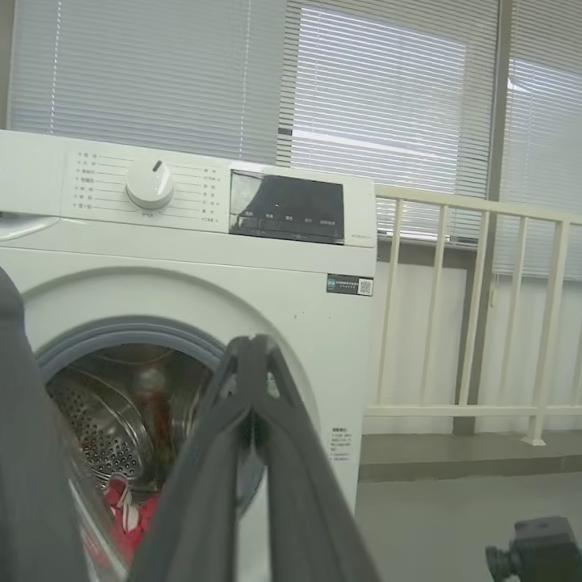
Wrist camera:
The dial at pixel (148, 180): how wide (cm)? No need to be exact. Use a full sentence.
The physical width of the dial at pixel (148, 180) comes out to 5 centimeters.
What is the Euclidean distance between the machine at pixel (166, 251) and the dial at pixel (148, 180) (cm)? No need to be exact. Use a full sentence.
The distance separating the machine at pixel (166, 251) and the dial at pixel (148, 180) is roughly 8 centimeters.
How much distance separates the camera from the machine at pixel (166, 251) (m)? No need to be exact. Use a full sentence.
The depth of the machine at pixel (166, 251) is 0.47 meters.
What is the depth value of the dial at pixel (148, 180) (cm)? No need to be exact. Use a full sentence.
The dial at pixel (148, 180) has a depth from the camera of 45 centimeters.
